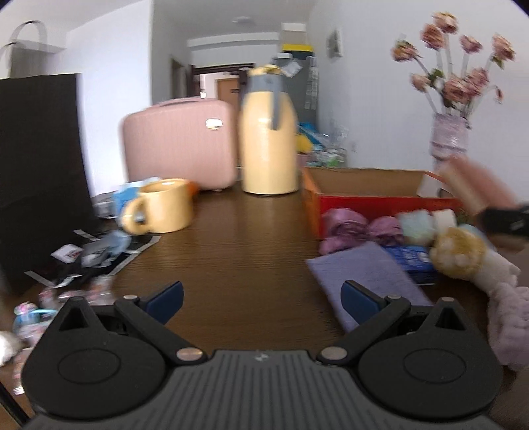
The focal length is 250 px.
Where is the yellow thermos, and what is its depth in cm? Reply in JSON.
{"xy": [268, 132], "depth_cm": 53.3}
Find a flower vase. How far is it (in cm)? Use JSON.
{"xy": [450, 139], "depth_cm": 57.7}
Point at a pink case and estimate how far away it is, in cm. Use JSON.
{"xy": [179, 142], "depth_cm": 56.5}
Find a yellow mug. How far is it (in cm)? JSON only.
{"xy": [162, 205], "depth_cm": 39.6}
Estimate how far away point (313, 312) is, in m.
0.230
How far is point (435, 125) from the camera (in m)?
0.620
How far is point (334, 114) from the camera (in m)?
2.334
